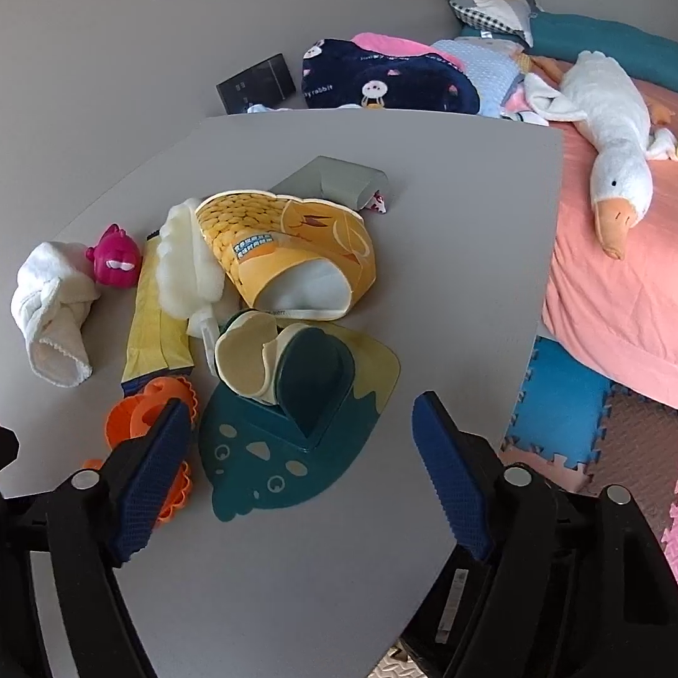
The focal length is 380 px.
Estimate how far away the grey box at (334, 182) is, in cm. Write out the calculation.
Actual span ~ 6.4 cm
Edge pixels: (293, 173), (389, 195)
Span in the image = sqrt((389 - 293)**2 + (195 - 173)**2) = 98 px
Depth = focal length * actual span / span in the image = 380 * 6.4 / 98 = 24.8 cm
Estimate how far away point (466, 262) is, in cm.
19.5
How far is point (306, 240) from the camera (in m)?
0.175
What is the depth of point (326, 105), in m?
0.578
